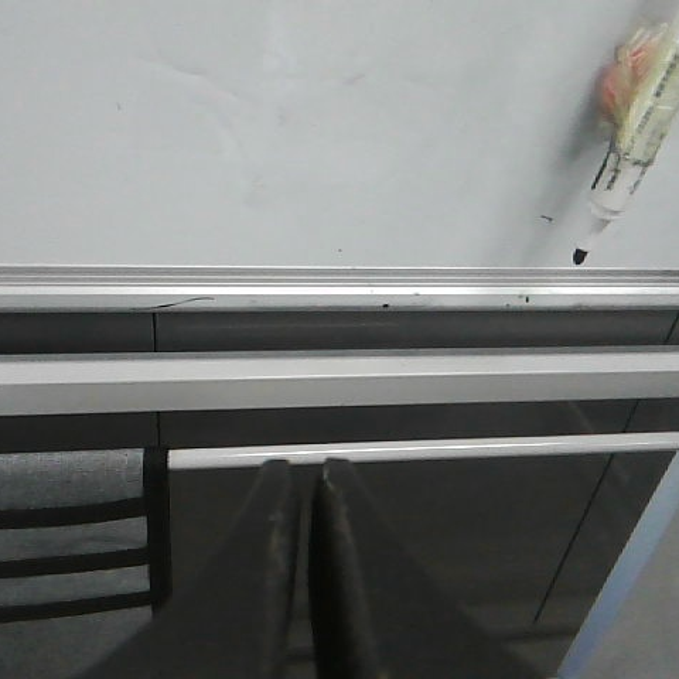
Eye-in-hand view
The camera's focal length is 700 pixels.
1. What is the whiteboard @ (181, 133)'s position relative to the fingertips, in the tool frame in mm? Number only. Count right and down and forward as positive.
-42, -45, +151
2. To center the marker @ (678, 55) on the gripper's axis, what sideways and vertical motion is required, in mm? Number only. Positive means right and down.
+127, -69
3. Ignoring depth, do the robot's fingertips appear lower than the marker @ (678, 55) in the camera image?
yes
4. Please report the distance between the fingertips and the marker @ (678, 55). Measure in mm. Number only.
211
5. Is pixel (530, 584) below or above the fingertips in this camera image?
below
